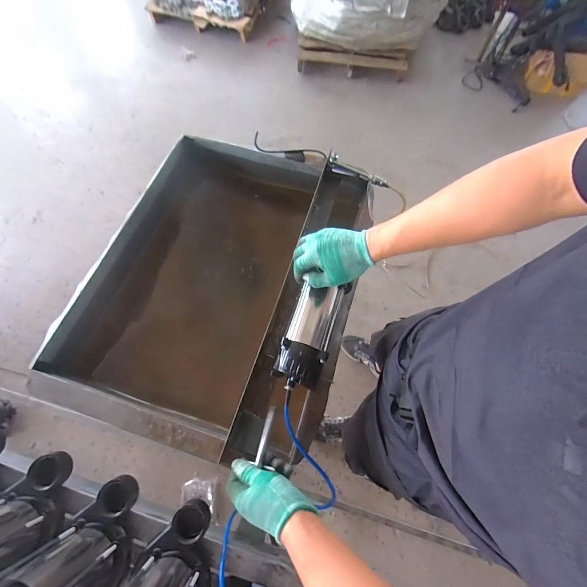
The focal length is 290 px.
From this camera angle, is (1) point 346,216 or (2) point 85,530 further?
(1) point 346,216

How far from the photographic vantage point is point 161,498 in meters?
1.13

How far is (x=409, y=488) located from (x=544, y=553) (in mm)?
285

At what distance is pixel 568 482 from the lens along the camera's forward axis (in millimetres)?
174

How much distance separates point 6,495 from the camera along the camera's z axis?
0.47 metres

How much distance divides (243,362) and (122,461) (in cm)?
82.5

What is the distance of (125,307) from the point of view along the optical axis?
29.96 inches

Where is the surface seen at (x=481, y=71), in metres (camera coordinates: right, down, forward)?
(1.306, -1.541, 1.993)

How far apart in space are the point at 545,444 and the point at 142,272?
32.65 inches

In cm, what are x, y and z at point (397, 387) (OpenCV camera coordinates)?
(15.2, 13.7, 42.0)

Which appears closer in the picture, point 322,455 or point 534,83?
point 322,455

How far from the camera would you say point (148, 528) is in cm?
47.3

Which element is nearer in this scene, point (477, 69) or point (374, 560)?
point (374, 560)

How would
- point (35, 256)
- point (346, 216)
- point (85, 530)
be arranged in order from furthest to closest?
1. point (35, 256)
2. point (346, 216)
3. point (85, 530)

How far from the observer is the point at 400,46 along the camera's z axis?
6.314 feet

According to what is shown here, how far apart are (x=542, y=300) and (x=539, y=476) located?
0.452 feet

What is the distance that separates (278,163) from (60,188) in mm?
1505

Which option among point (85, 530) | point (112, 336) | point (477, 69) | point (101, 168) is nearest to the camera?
point (85, 530)

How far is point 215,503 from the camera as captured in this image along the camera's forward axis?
1.12 m

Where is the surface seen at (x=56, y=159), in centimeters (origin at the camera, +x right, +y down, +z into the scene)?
(-137.6, -77.8, 166.4)

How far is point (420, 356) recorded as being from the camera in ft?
1.25

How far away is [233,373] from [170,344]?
19.4cm

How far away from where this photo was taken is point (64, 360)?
2.194ft
